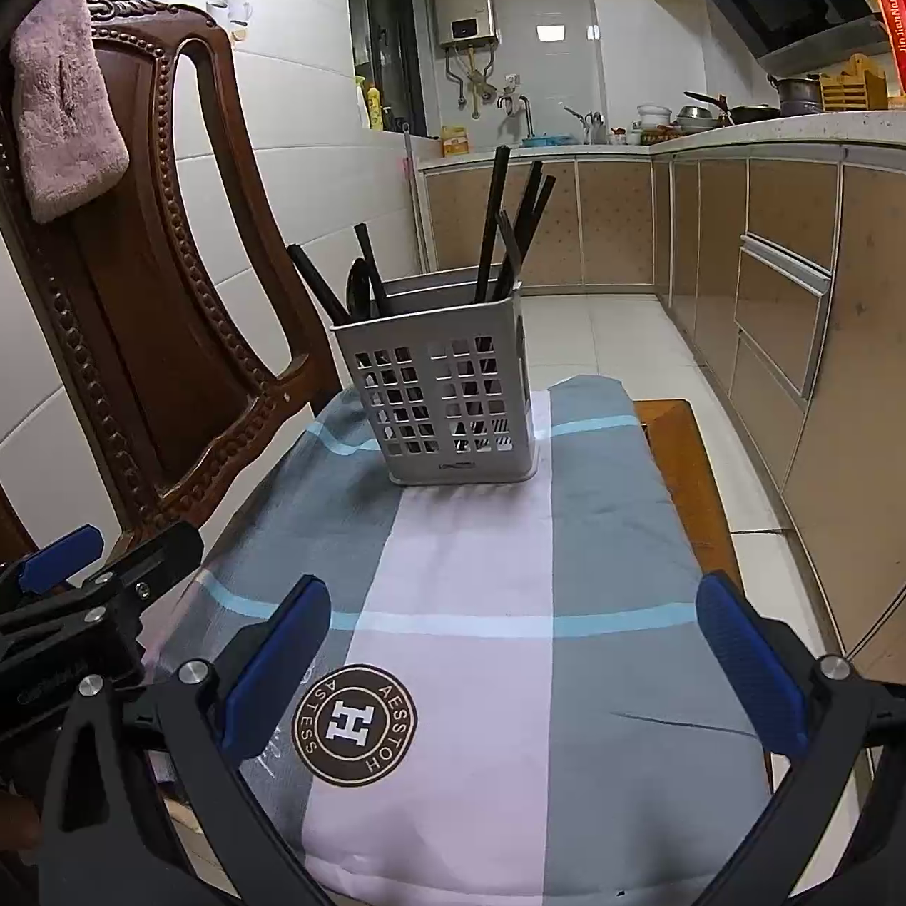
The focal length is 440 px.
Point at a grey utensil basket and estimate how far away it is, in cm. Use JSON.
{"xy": [437, 370], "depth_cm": 31.8}
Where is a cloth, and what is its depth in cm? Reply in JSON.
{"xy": [584, 763], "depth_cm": 17.5}
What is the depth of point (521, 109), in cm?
199.7
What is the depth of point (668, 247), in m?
1.688
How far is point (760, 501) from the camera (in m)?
0.886
